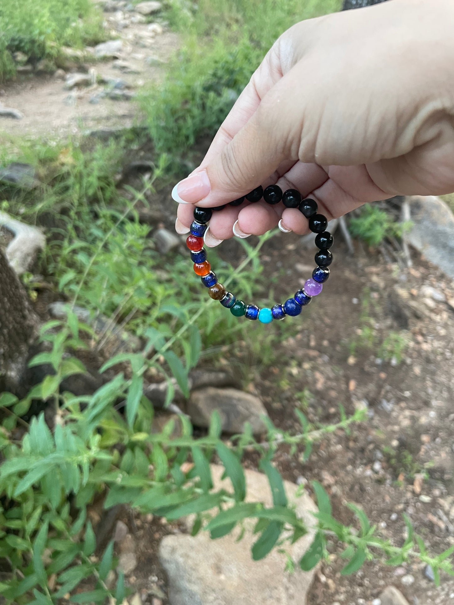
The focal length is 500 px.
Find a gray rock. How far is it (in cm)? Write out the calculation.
Pixel: (227, 409)
Edges: (188, 402), (267, 415)
Apparent size = sqrt((267 - 188)^2 + (415 - 402)^2) = 80 px
Actual size: about 15.0 cm
Distance from the camera = focal length * actual size / apparent size = 500 * 15.0 / 80 = 93.8 cm
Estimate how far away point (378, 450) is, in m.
0.976
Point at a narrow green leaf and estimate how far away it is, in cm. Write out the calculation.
Pixel: (233, 471)
Edges: (221, 443), (244, 498)
Apparent size = sqrt((244 - 221)^2 + (498 - 443)^2) = 60 px
Actual size: about 6.8 cm
Distance from the camera = focal length * actual size / apparent size = 500 * 6.8 / 60 = 56.7 cm
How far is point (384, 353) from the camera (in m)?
1.144
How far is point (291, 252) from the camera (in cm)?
134.1
